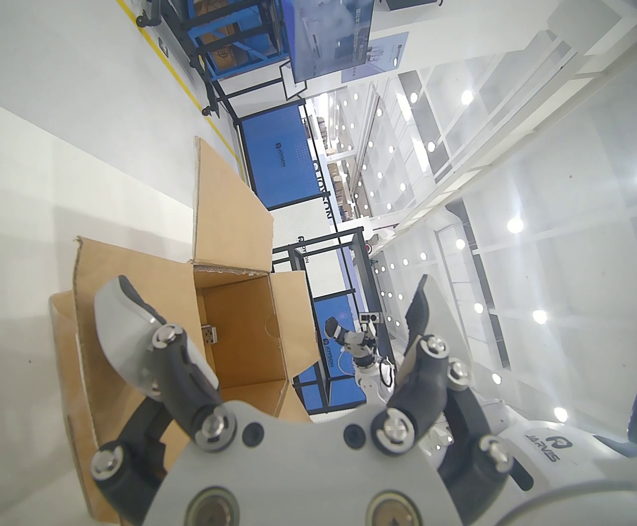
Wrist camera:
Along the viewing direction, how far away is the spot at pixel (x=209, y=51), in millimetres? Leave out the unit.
2165
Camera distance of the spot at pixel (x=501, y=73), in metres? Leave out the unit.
3.32
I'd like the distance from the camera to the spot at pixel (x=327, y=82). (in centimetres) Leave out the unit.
301
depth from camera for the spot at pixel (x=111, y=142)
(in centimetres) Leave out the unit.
109
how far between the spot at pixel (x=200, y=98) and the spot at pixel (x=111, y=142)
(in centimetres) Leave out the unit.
166
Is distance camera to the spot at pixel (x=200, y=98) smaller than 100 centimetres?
No
